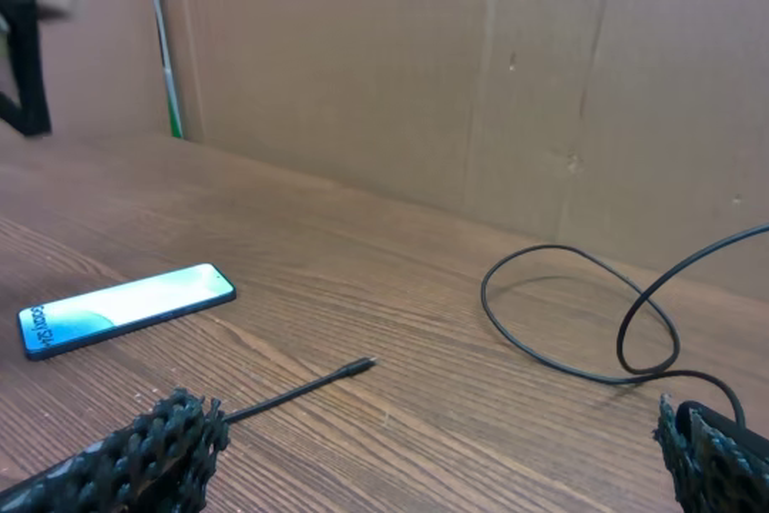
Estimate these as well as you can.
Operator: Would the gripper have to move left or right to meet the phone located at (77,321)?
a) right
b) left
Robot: b)
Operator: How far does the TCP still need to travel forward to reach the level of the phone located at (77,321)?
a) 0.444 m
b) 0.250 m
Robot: b)
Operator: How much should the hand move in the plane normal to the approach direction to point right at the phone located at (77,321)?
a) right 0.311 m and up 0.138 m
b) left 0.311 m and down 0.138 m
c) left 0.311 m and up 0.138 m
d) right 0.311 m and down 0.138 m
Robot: b)
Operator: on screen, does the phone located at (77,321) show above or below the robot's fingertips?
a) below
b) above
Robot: b)
